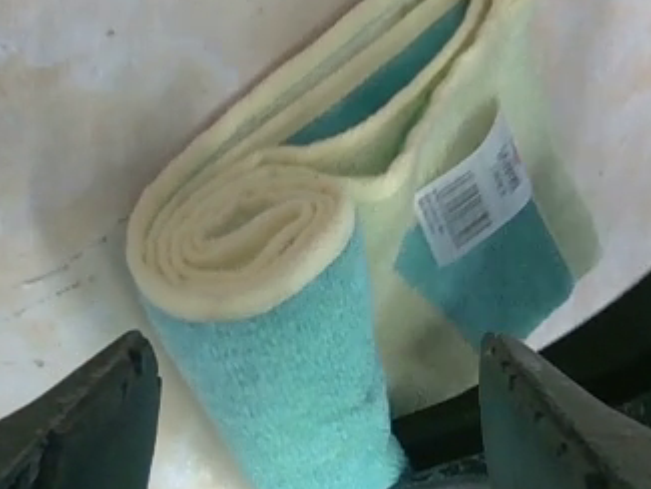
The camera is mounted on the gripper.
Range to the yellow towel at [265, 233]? That's 17.7 cm.
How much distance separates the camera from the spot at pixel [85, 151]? Looks like 17.7 cm.
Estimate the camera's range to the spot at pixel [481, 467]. Approximately 21.8 cm.
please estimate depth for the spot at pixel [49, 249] About 17.8 cm.
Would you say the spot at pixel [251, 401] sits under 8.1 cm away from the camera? no
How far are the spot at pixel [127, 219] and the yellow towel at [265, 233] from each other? About 3.4 cm, straight-line.
